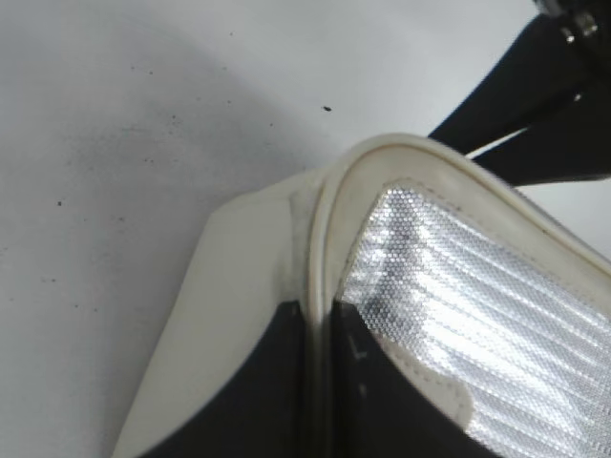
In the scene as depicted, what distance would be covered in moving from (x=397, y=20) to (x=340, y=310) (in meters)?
0.237

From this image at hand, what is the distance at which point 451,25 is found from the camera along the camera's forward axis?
30.8cm

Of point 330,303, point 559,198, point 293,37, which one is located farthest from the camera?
point 559,198

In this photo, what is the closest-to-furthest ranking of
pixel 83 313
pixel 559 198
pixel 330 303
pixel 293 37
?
pixel 330 303, pixel 83 313, pixel 293 37, pixel 559 198

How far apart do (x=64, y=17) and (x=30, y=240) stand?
0.109 meters

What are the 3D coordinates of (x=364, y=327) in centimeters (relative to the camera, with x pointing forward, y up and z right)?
(10.3, -2.5, 1.3)

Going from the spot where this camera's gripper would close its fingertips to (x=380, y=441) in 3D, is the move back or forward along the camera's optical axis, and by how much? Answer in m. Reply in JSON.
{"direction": "back", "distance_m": 0.055}

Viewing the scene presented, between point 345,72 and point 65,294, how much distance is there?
0.191 meters

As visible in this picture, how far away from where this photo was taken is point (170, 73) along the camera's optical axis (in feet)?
0.805

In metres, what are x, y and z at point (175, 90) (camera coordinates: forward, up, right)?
(0.246, 0.064, -0.068)

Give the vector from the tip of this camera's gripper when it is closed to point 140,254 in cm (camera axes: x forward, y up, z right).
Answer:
(11.6, 1.5, -8.5)

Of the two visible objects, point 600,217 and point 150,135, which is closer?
point 150,135

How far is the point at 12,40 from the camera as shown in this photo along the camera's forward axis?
0.726 ft

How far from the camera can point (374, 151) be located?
0.450ft

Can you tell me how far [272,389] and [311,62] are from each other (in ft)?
0.741

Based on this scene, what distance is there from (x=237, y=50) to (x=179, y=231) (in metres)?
0.104

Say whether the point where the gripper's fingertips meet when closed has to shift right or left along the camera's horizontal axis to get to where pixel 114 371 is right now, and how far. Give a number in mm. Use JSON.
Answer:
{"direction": "left", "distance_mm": 95}

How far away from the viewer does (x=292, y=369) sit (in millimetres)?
87

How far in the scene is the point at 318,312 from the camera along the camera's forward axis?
0.359ft

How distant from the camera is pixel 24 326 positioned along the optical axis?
0.217 m

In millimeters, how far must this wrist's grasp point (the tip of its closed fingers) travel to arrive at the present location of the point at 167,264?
141

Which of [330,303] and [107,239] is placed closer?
[330,303]

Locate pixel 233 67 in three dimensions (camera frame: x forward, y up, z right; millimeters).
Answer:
(257, 80, -39)

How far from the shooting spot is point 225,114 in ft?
0.834

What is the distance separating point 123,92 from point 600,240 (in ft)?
1.093

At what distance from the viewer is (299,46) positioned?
10.65 inches
